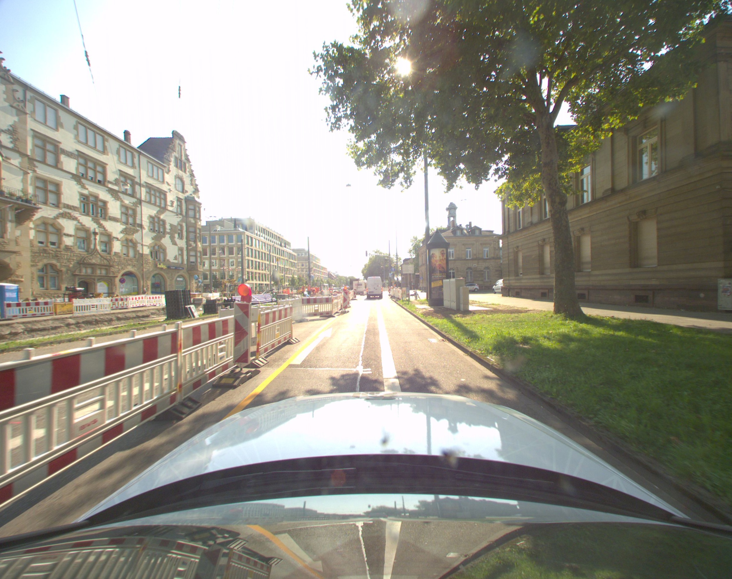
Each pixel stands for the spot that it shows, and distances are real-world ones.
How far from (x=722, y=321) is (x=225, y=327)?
12327 mm

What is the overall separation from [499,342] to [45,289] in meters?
35.9

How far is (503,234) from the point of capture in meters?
25.0

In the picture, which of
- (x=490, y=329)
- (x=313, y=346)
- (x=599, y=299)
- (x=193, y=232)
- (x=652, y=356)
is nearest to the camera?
(x=652, y=356)

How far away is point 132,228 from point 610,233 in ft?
146

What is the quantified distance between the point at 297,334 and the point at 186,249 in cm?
4209

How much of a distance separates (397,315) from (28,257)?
30380mm

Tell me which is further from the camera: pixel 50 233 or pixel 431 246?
pixel 50 233

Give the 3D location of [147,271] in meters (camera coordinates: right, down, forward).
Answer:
(-27.99, -2.07, 34.32)

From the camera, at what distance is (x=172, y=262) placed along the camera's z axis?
127ft

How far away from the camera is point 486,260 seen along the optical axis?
52.3 m

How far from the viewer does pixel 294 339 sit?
7.60m

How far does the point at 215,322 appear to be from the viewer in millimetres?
4372

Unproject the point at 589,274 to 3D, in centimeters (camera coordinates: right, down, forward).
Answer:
(1213, -71, 1520)

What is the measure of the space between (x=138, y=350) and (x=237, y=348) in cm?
190

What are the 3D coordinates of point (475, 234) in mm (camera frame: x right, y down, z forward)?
(19909, -9937, 52021)

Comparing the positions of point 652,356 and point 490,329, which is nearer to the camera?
point 652,356

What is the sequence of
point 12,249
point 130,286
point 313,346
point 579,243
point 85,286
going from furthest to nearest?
point 130,286 → point 85,286 → point 12,249 → point 579,243 → point 313,346

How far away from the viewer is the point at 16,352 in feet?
21.1

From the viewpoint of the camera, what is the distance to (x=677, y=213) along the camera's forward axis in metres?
10.8

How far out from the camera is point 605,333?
644 centimetres

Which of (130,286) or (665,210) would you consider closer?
(665,210)

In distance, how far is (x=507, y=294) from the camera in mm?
24438
